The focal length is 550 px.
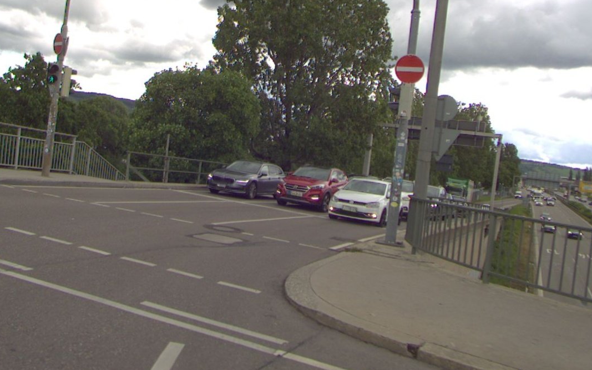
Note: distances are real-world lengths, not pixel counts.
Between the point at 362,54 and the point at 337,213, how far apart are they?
31938mm

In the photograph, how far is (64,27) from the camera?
15.0 m

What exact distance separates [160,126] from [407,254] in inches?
868

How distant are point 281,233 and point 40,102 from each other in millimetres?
14537

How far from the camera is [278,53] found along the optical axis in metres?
41.7

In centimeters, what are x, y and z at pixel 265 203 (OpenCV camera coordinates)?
(-115, 66, 2050)

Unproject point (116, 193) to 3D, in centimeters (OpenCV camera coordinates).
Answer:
(-521, 25, 1544)

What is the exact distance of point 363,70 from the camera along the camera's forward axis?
49.2m

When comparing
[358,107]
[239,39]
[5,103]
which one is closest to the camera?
[5,103]

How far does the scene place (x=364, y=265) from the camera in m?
8.76

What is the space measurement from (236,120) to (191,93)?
296 cm

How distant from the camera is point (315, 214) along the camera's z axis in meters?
18.9

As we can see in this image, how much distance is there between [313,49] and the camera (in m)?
50.6

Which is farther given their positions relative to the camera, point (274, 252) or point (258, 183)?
point (258, 183)

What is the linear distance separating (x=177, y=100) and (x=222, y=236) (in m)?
22.0

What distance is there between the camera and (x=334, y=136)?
42.4 metres

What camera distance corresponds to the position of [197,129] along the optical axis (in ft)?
105

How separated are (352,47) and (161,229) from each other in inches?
1369

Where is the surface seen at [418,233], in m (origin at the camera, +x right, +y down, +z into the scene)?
(2.22, 0.85, 10.58)

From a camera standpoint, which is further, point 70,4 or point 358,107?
point 358,107

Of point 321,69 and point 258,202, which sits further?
point 321,69

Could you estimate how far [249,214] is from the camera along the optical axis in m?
14.8

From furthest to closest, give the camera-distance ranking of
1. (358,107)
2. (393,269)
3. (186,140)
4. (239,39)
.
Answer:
(358,107), (239,39), (186,140), (393,269)
